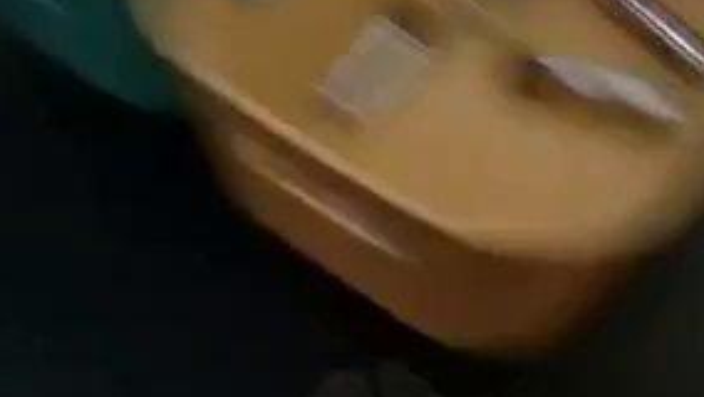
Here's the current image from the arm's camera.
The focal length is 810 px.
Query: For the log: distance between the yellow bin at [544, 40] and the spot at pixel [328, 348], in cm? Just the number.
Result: 10.6
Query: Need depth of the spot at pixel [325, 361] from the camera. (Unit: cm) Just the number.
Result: 17.3
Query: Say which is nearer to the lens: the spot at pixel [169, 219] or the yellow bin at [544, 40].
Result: spot at pixel [169, 219]
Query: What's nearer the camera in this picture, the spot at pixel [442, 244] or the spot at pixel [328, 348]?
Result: spot at pixel [442, 244]
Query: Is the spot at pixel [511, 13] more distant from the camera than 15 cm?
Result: Yes
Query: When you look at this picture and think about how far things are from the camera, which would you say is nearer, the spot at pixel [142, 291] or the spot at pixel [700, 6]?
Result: spot at pixel [142, 291]
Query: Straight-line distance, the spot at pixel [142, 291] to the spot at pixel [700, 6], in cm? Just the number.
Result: 16.4
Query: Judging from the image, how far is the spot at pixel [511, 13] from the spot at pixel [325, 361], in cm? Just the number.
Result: 11.4
